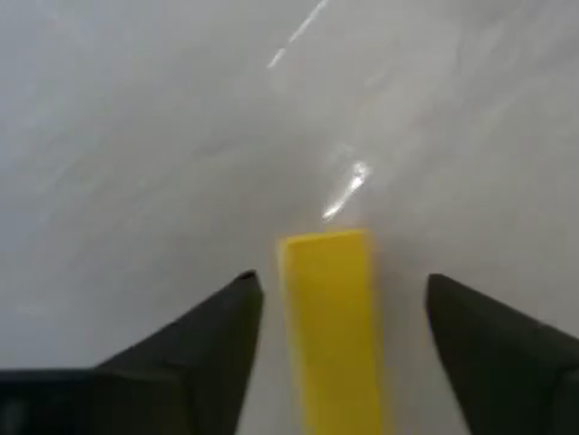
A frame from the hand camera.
The depth of point x=341, y=219 exceeds that of point x=212, y=312 by 50 mm.
The distance separating point x=212, y=312 and point x=439, y=402 is roughly 100 mm.
The range from the camera to point x=574, y=99 is 132 mm.
The distance separating point x=280, y=183 and point x=574, y=99 is roughly 108 mm.
Point x=179, y=197 sits 127 mm from the camera.
